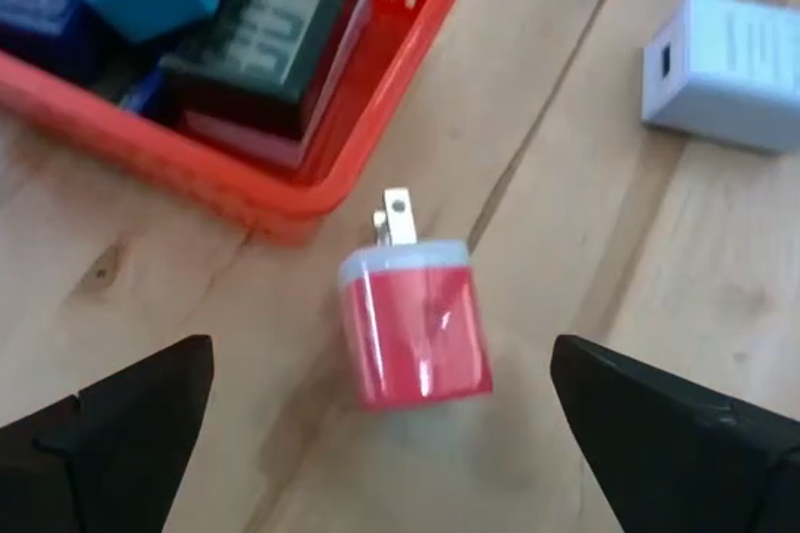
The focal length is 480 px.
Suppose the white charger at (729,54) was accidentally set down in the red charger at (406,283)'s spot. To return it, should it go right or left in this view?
right

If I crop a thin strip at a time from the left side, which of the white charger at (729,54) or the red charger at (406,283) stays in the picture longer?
the white charger

